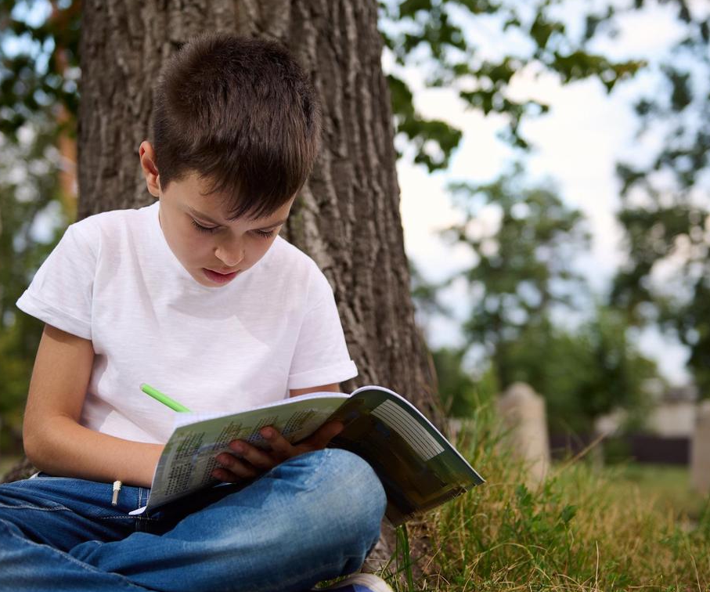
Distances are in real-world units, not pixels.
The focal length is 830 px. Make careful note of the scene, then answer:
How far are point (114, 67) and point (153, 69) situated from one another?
0.20m

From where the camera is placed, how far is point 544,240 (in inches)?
1290

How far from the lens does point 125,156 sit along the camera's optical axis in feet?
9.84

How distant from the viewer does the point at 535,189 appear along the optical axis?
3215 centimetres

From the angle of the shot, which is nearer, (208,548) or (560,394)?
(208,548)

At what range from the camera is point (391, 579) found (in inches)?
87.1

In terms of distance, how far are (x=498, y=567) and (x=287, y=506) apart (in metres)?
0.97

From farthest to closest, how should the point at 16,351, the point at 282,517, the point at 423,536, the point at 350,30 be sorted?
the point at 16,351
the point at 350,30
the point at 423,536
the point at 282,517

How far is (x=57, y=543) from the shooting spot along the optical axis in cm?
181

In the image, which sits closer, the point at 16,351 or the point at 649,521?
the point at 649,521

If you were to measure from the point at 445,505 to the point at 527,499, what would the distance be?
0.88 feet

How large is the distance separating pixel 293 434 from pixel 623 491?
2698mm

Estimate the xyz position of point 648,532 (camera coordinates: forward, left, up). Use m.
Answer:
(3.25, -1.15, -0.93)

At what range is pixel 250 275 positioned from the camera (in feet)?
7.03

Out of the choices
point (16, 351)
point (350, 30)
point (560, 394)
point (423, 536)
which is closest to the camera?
point (423, 536)

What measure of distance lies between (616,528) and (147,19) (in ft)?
8.56

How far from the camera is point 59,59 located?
5.30 m

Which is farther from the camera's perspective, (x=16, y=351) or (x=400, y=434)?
(x=16, y=351)

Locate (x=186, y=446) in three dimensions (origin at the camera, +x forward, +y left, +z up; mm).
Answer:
(1605, 327, -293)

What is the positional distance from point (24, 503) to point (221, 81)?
103cm

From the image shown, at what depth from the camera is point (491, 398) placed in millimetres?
3617

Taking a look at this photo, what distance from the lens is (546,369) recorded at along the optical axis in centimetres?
2240

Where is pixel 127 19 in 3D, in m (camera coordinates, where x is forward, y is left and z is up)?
(3.05, 0.84, 1.02)
